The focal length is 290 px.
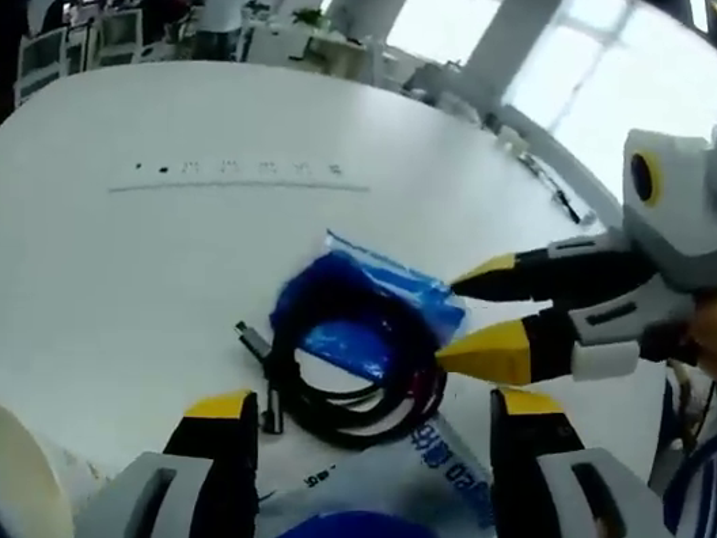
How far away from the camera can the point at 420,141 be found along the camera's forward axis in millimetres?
542

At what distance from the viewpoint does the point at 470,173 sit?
534mm

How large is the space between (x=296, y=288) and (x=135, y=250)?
0.131m

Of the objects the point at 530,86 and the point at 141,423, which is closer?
the point at 141,423

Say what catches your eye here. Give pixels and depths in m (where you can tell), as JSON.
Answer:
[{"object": "white paper cup", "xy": [14, 474]}, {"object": "black coiled cable", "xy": [337, 370]}, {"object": "blue plastic packet", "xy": [337, 269], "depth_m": 0.198}, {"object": "white table", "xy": [105, 264]}, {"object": "white power strip", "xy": [241, 177], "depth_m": 0.264}]

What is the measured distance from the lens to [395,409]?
0.534 ft

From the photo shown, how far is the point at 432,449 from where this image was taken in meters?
0.142

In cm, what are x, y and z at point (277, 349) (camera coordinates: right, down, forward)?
(-4.6, 4.6, 15.6)

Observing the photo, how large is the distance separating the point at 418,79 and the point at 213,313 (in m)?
2.698

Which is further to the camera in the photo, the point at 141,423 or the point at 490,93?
the point at 490,93

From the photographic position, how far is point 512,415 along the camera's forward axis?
8.1 cm

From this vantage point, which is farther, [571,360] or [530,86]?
[530,86]

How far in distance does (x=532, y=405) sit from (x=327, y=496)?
10.6cm

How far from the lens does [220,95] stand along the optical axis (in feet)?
1.288

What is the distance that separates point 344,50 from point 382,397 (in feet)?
11.331

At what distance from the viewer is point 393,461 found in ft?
0.439

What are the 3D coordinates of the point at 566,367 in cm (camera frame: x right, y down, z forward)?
(8.4, 4.0, 8.9)

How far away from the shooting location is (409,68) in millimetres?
2667
